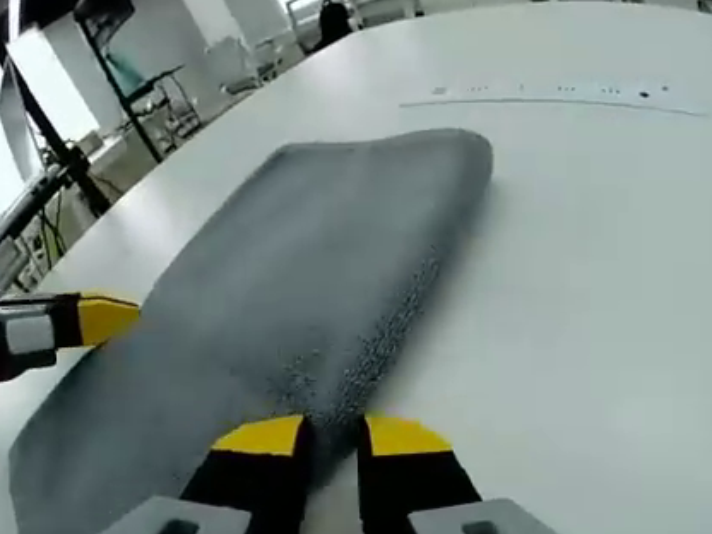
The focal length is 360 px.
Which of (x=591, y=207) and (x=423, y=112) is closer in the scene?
(x=591, y=207)

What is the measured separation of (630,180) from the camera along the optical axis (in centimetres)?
15.9

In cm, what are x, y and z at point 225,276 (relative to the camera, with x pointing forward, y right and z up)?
(19.5, -7.3, -0.6)

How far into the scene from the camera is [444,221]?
0.533ft

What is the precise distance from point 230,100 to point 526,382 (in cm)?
324.4

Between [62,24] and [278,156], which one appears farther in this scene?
[62,24]

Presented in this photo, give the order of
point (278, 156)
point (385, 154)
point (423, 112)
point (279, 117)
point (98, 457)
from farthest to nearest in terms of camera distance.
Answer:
point (279, 117) → point (423, 112) → point (278, 156) → point (385, 154) → point (98, 457)

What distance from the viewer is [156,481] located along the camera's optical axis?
0.114 meters

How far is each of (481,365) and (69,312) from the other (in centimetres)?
22.8

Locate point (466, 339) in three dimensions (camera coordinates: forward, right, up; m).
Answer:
(0.137, 0.044, -0.029)

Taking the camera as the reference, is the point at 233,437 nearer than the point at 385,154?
Yes

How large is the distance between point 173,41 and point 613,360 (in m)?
5.244

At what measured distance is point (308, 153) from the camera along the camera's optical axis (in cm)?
26.1

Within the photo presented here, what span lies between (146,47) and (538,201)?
505.3 cm

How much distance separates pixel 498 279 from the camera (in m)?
0.152

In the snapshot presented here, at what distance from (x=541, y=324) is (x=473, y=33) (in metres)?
0.549

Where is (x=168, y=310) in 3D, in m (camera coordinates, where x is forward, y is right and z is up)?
(0.194, -0.110, -0.027)

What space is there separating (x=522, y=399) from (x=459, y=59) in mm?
423

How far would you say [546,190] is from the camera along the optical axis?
7.03 inches

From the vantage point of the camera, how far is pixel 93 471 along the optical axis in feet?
0.403

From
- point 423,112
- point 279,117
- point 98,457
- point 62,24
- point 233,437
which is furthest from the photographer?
point 62,24

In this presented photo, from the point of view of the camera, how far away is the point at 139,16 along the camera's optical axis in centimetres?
321.3

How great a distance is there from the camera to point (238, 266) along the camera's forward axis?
197 millimetres
